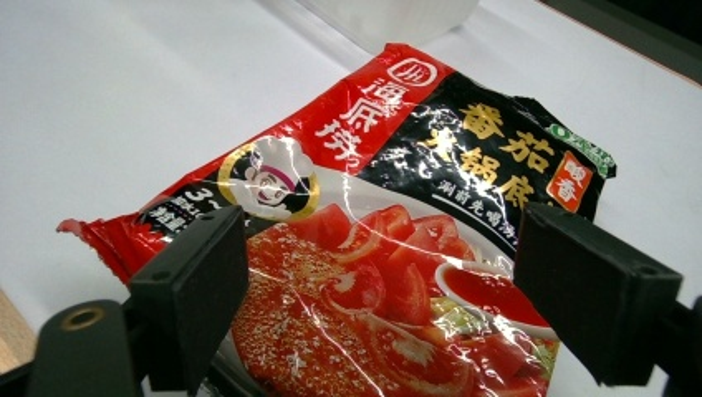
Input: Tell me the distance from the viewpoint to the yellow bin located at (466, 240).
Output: This photo doesn't show any yellow bin.
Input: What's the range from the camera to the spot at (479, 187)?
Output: Around 156 mm.
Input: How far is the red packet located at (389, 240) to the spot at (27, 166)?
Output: Around 157 mm.
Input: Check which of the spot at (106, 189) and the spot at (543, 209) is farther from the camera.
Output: The spot at (106, 189).
